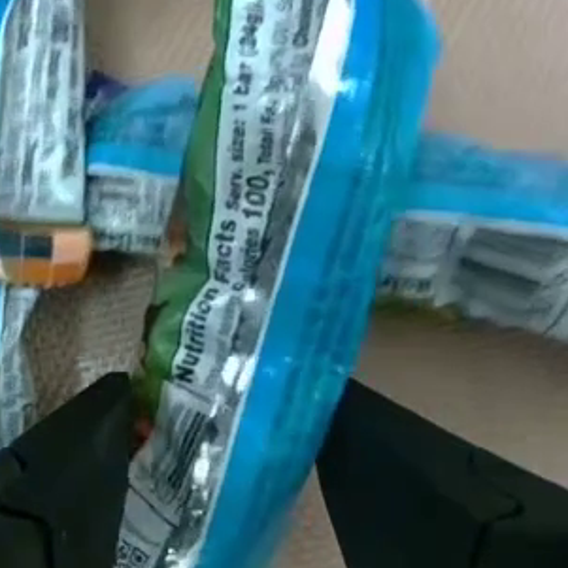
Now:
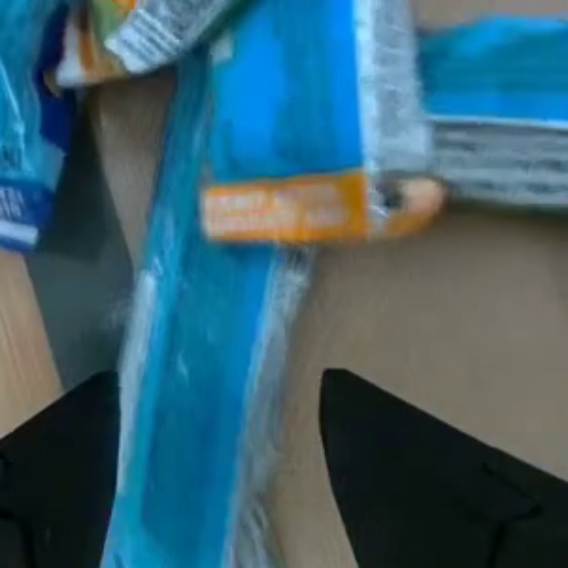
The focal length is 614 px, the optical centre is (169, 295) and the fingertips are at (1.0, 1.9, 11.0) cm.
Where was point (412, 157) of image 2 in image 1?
[55, 206]
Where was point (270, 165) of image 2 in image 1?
out of view
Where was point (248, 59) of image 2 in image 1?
out of view
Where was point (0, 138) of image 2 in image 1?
out of view
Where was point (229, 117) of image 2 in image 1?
out of view
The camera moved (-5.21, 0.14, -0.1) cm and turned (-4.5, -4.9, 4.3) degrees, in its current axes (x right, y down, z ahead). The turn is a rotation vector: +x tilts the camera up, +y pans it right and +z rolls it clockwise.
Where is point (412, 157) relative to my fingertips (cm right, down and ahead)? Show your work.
Same point in image 1: (55, 206)
Lens distortion: small
Without the rotation = (55, 206) rotated by (4.5, 4.9, -4.3) degrees = (99, 164)
Disparity in x = 99 − 412 = -313 px
Pixels from centre = 99 − 169 = -70 px
Depth = (focal length × move right − pixels from centre × move ahead) / disparity = (614 × (-5.21) − (-70) × (-0.1)) / (-313) = (-3198.94 − 7) / (-313) = -3205.94 / (-313) = 10.2 cm
Right of the camera = (x − centre x) × depth / focal length = (412 − 169) × 10.2 / 614 = 4.0 cm
Down from the camera = (y − centre y) × depth / focal length = (157 − 295) × 10.2 / 614 = -2.3 cm
Offset = (right, down, depth) − fingertips = (4.0, -2.3, 10.2) − (1.0, 1.9, 11.0) = (3.0, -4.2, -0.8) cm
Would closing now pinch that exact spot? no
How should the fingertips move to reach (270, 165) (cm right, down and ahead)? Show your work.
Same point in image 1: out of view, so can't triangulate
Estimated depth ≈ 10.3 cm
Right of the camera = (x − centre x) × depth / focal length = (270 − 169) × 10.3 / 614 = 1.7 cm
Down from the camera = (y − centre y) × depth / focal length = (165 − 295) × 10.3 / 614 = -2.2 cm
Offset = (right, down, depth) − fingertips = (1.7, -2.2, 10.3) − (1.0, 1.9, 11.0) = (0.7, -4.1, -0.7) cm
Would closing now pinch that exact spot? no
